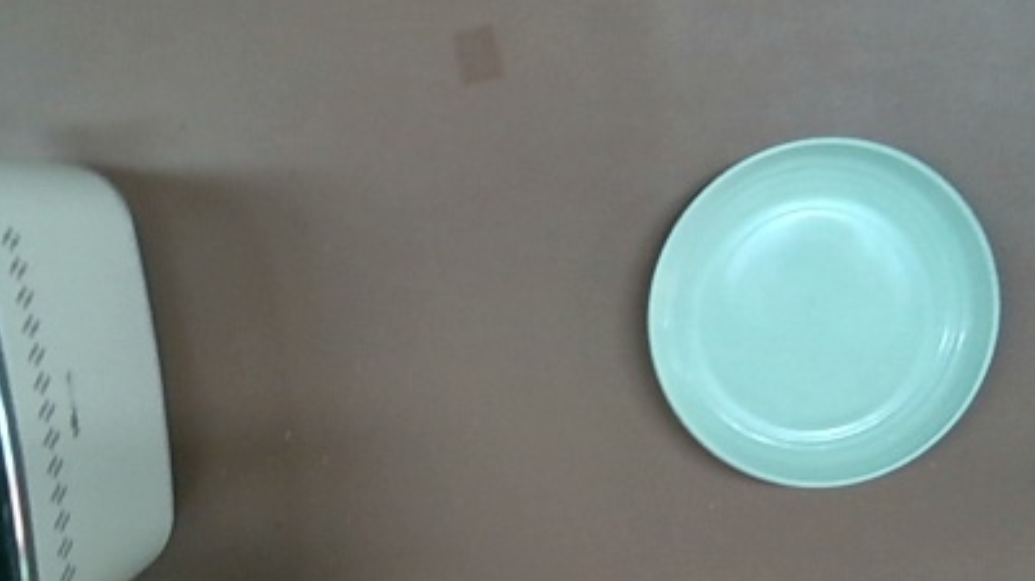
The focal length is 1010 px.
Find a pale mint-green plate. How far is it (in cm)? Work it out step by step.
Pixel: (823, 312)
Edge pixels: (647, 312), (999, 312)
Size in the image = 999 − 647 = 352 px
Real size ≈ 20.1 cm
Depth = focal length × real size ÷ size in the image = 1010 × 20.1 ÷ 352 = 57.7 cm
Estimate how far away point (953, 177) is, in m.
0.579
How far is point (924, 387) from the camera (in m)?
0.586
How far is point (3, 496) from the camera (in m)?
0.434
